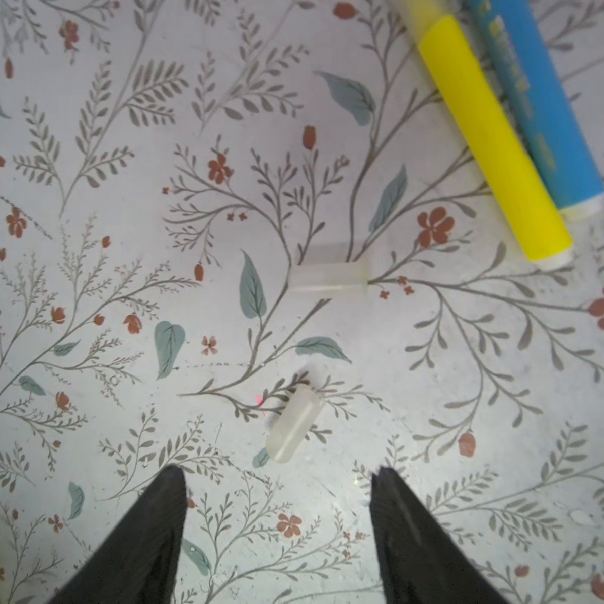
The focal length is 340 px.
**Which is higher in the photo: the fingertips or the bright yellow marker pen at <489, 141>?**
the bright yellow marker pen at <489, 141>

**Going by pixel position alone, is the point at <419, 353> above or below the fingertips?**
above

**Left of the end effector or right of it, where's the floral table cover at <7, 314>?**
left

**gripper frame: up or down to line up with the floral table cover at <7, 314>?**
down

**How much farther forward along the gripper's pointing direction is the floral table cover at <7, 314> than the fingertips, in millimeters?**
134

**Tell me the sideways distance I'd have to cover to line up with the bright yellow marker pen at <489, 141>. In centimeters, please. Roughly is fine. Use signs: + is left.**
-8

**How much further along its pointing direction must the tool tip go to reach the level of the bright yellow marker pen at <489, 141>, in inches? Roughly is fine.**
3

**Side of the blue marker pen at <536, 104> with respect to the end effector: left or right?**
right

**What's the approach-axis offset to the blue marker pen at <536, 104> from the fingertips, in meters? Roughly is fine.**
0.08

